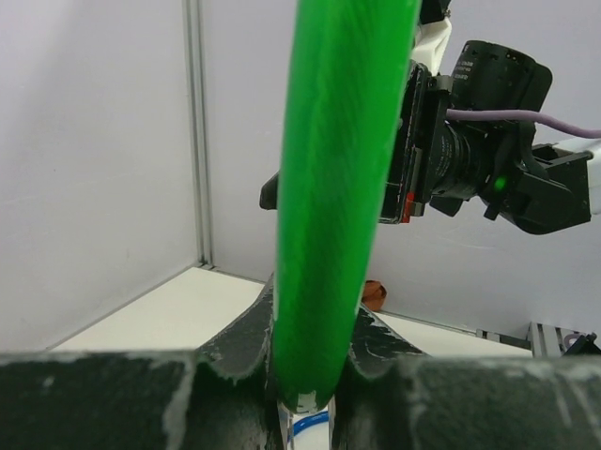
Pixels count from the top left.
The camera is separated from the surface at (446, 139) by 11.1 inches.
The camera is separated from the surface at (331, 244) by 2.4 inches.
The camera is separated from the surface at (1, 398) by 1.3 inches.
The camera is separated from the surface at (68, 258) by 27.1 inches.
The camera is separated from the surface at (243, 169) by 35.6 inches.
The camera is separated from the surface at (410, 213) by 10.2 inches.
